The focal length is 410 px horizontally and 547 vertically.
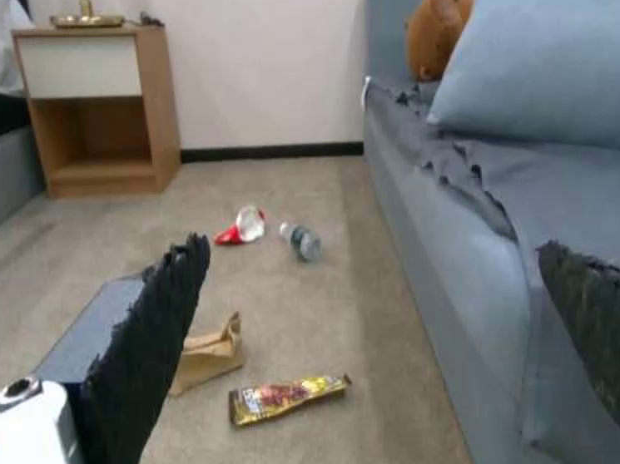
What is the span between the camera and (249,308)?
0.968m

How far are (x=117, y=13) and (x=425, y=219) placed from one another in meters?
1.600

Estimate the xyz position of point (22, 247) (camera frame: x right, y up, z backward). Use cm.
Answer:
(-84.7, -3.6, -126.0)

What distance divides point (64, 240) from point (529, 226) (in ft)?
4.268

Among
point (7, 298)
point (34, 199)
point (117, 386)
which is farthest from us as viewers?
point (34, 199)

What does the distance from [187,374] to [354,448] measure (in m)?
0.327

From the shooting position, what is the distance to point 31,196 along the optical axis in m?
1.544

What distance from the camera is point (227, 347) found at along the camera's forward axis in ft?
2.549

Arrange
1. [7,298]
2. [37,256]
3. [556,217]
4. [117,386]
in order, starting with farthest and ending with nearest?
1. [37,256]
2. [7,298]
3. [556,217]
4. [117,386]

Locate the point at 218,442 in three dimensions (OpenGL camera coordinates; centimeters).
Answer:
(-15.0, -26.2, -67.1)

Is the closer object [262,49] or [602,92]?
[602,92]

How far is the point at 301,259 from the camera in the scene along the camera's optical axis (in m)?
1.146

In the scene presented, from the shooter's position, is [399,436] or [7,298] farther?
[7,298]

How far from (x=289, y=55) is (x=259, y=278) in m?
0.973

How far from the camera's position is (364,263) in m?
1.115

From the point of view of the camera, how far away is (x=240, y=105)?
183.0 centimetres

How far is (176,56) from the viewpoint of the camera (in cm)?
177.9

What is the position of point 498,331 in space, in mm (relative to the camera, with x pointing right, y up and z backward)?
(200, -79, -411)

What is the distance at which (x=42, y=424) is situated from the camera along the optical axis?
0.063m

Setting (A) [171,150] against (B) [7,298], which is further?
(A) [171,150]

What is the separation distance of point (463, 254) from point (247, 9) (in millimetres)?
1496

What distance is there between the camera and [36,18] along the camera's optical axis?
1.727 meters

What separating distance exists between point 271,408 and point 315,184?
3.209ft
